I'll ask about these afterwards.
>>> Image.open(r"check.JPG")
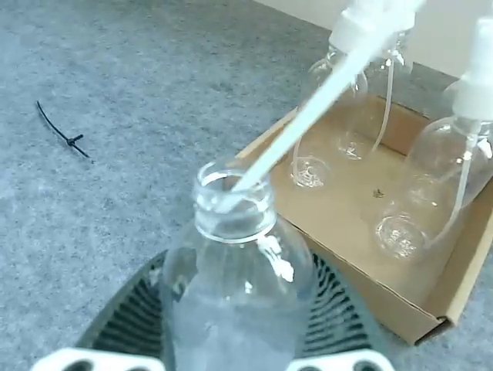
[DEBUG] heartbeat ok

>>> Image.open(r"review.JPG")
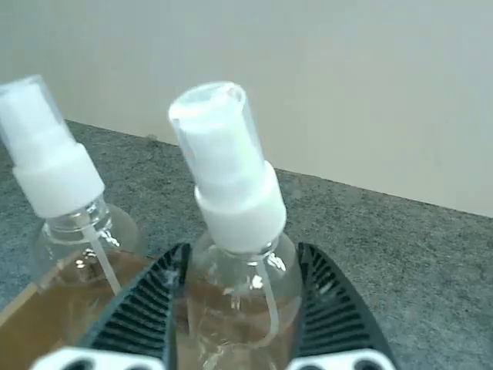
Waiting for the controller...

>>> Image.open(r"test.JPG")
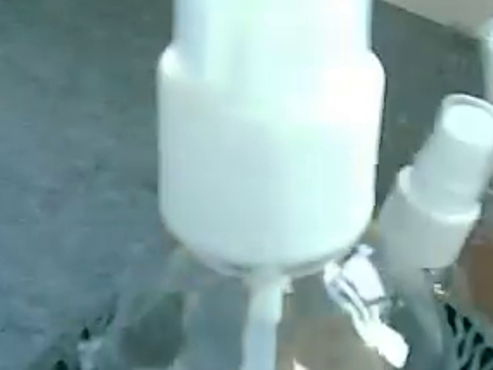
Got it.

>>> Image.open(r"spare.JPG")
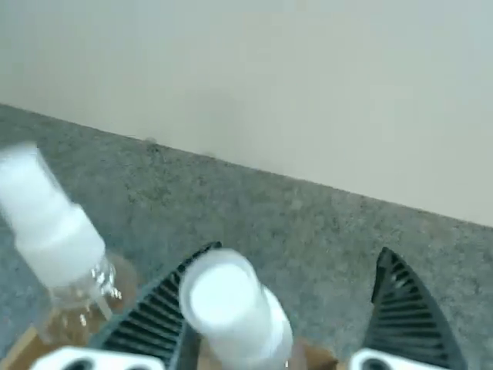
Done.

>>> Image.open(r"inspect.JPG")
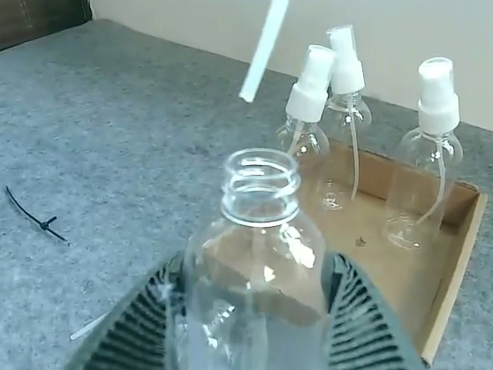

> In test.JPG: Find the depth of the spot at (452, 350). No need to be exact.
From where the picture was taken, the spot at (452, 350) is about 10 centimetres away.
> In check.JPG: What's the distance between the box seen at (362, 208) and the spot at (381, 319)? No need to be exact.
The estimated distance from the spot at (381, 319) to the box seen at (362, 208) is 9 centimetres.
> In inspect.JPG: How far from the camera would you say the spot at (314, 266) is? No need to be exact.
From the lens, the spot at (314, 266) is about 11 centimetres away.
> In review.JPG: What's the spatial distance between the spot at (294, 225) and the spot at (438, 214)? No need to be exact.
The spot at (438, 214) lies at a distance from the spot at (294, 225) of about 13 centimetres.
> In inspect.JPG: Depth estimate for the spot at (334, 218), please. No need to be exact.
The spot at (334, 218) appears at a camera distance of 33 centimetres.
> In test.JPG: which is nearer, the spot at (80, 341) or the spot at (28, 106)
For the spot at (80, 341) versus the spot at (28, 106), closer to the camera is the spot at (80, 341).
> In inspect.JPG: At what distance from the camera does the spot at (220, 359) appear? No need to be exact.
Measured from the camera, the spot at (220, 359) is 12 centimetres away.
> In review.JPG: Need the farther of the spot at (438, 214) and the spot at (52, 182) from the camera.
Of the pair the spot at (438, 214) and the spot at (52, 182), the one farther out is the spot at (438, 214).
